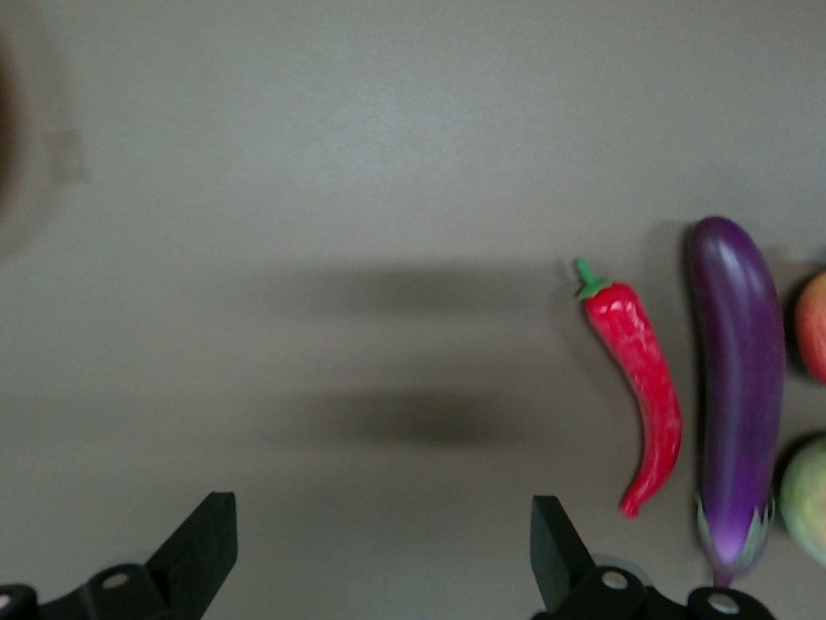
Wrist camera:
To set a cup down right next to the eggplant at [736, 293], which side of the image should it go on, left or right?
=> Right
Which vertical rule-of-thirds line is the eggplant nearer to: right or left?
=> Right
Of two statements, 'the chili pepper at [614, 310] is left of the centre' and 'the chili pepper at [614, 310] is right of the centre', which is true, the first or the second?
=> The second
